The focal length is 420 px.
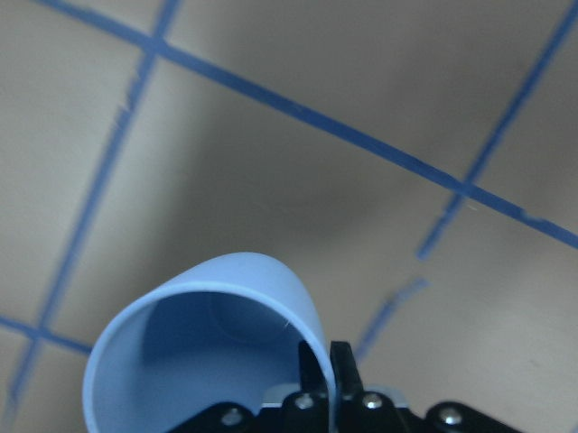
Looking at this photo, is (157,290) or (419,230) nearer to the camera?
(157,290)

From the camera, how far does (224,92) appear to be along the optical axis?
0.922ft

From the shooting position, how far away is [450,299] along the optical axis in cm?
34.6

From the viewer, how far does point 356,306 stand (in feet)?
1.119

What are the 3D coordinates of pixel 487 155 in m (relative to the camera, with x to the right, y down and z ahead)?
(0.143, -0.044, 0.308)

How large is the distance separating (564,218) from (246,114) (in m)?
0.260

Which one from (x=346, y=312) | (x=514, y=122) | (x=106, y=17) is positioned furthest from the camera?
(x=346, y=312)

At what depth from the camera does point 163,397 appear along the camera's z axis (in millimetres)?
177

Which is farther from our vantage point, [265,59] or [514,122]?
[514,122]

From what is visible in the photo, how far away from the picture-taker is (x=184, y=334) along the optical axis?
0.681 ft

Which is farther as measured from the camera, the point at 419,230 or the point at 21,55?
the point at 419,230

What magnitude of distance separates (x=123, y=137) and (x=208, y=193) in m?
0.068

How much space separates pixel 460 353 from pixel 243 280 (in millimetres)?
288

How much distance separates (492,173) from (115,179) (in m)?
0.276

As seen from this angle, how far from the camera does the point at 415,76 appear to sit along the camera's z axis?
0.287 meters

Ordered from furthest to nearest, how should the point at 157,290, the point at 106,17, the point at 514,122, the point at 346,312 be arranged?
the point at 346,312
the point at 514,122
the point at 106,17
the point at 157,290

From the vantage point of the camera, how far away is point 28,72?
26.8 centimetres

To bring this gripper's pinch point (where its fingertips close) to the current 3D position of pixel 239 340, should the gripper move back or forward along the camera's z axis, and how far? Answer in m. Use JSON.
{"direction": "forward", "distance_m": 0.077}

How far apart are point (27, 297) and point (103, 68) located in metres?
0.183

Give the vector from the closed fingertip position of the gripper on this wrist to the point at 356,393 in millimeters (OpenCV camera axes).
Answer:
(6, -8, -42)

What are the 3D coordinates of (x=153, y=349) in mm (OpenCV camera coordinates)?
(-60, 58, 180)

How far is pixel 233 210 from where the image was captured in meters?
0.308

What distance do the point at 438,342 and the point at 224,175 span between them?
22.9 centimetres

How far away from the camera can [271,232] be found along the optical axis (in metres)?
0.315

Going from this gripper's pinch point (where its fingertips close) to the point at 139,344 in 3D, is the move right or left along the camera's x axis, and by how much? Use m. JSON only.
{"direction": "left", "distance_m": 0.074}

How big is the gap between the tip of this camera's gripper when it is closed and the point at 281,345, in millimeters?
79

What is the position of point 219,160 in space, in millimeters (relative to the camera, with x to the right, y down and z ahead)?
(-52, -39, 295)
